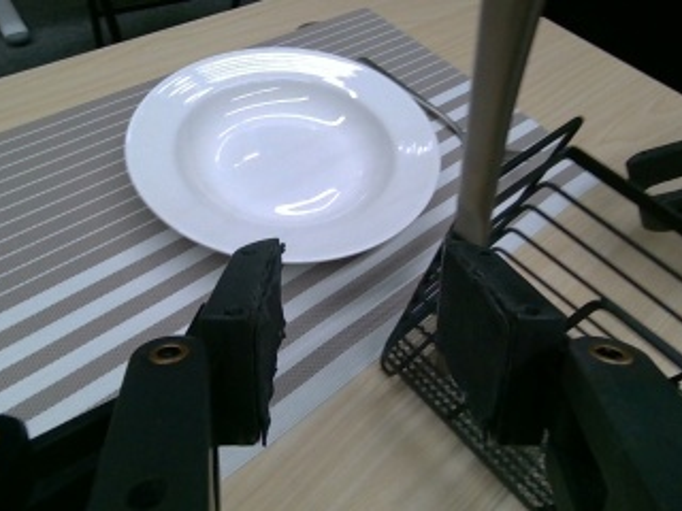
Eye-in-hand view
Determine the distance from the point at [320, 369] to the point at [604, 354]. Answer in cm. 20.0 cm
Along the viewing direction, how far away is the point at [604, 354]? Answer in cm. 7.2 cm
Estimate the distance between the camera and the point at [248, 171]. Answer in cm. 32.8 cm
